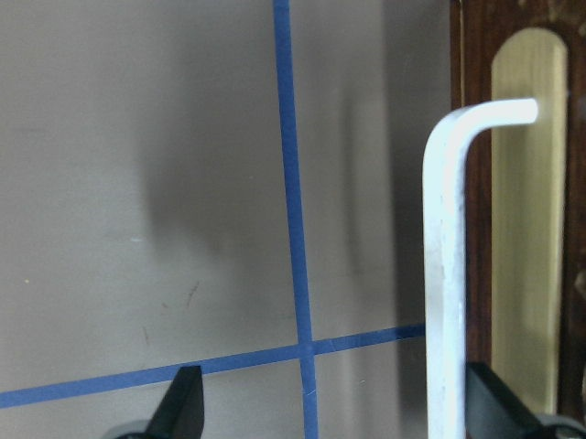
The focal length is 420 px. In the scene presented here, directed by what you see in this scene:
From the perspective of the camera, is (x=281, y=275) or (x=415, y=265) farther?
(x=415, y=265)

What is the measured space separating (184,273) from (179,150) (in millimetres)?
77

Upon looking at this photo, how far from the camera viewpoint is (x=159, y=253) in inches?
10.37

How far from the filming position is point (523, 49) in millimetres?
156

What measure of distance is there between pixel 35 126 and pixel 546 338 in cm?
27.0

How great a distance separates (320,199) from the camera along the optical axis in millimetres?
283

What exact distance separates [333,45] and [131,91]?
128mm

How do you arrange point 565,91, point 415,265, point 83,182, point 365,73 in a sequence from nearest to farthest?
point 565,91, point 83,182, point 365,73, point 415,265

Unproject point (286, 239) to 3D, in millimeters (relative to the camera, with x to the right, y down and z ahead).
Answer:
(-6, 12, 281)

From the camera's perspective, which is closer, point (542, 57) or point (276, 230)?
point (542, 57)

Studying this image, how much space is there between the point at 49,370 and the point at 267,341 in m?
0.13

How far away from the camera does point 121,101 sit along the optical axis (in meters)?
0.25

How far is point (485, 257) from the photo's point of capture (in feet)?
0.60

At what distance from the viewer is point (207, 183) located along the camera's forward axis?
0.26 metres

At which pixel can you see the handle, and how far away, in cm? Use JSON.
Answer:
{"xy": [444, 275], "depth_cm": 14.3}

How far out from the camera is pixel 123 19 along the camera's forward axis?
0.24 meters

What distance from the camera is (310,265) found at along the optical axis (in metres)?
0.29

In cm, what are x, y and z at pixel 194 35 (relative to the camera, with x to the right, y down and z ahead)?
(-6.0, -11.0, 25.1)
